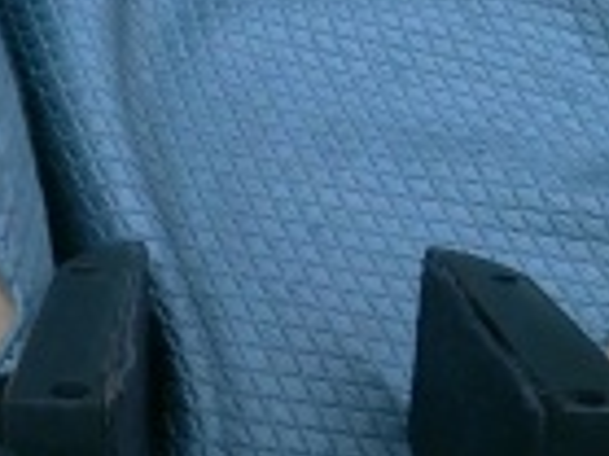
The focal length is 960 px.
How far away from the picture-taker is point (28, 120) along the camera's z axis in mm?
119

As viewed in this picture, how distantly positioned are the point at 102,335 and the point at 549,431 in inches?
1.40

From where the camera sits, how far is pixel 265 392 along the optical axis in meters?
0.10

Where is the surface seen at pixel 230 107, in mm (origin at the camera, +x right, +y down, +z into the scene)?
(-10, -15, 123)

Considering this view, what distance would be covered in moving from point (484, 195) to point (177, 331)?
4.1cm

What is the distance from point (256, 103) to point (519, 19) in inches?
1.63

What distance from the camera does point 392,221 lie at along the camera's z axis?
0.369 feet

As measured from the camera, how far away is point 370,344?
0.10m

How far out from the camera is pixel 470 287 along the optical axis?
0.288 ft

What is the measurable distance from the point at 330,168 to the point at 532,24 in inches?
1.65

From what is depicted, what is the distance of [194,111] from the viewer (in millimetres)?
122

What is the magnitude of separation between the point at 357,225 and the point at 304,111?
0.02m

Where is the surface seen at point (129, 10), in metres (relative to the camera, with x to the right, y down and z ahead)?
(-0.024, -0.029, 0.131)

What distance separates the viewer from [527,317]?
8.2 centimetres

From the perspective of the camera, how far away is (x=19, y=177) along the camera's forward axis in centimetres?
10.7

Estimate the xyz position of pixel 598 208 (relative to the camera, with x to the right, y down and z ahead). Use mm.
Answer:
(34, -2, 115)

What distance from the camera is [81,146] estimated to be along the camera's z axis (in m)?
0.11
